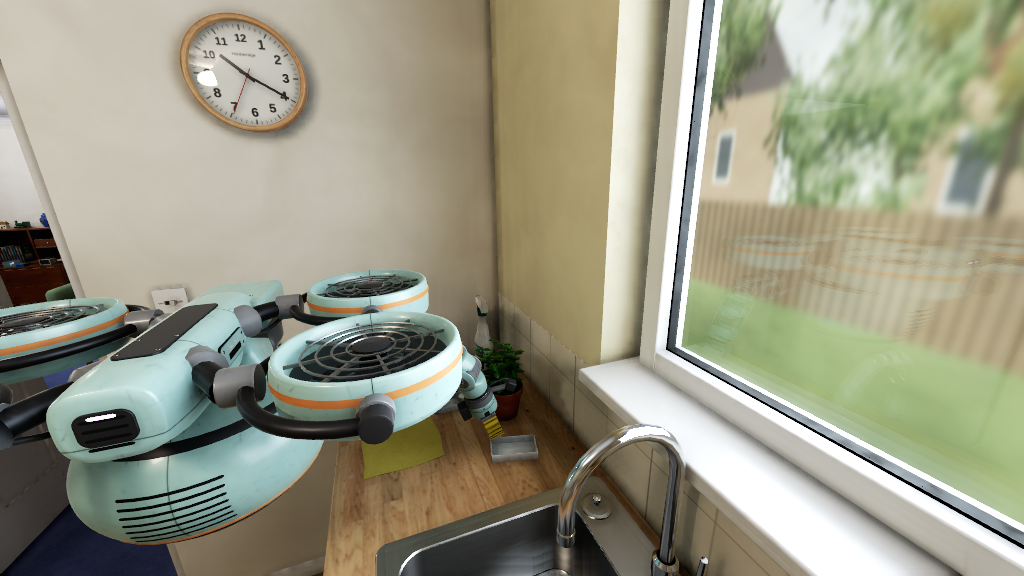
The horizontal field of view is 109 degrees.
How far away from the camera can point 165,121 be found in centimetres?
105.0

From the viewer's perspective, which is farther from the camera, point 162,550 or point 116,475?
point 162,550

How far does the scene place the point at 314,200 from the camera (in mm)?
1230

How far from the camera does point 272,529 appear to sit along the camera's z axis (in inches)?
57.89

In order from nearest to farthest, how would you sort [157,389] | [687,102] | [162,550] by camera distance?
[157,389] → [687,102] → [162,550]

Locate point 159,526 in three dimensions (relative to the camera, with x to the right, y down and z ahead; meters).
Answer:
(-0.459, 0.310, 0.481)

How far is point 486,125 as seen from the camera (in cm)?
136.3

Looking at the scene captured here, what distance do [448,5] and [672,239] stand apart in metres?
1.100

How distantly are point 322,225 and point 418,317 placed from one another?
870 millimetres

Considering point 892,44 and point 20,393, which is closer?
point 892,44

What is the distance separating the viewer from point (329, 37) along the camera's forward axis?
1.133 metres

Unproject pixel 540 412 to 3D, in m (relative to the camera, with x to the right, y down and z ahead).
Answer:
(0.088, 0.383, 1.136)

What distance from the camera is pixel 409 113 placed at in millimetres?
1263

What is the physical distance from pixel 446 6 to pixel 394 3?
166mm

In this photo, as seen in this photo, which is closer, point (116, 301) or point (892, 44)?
point (116, 301)

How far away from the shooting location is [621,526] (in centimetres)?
75.7

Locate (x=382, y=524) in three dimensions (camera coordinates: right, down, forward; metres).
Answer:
(-0.271, 0.495, 0.775)

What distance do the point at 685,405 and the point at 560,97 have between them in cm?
74.4

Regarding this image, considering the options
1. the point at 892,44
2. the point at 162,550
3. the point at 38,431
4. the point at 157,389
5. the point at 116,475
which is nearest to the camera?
the point at 157,389

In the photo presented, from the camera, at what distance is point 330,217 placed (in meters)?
1.259

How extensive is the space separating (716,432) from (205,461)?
77.1cm

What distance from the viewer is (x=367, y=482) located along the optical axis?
88.4cm

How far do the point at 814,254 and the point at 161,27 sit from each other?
7.159ft
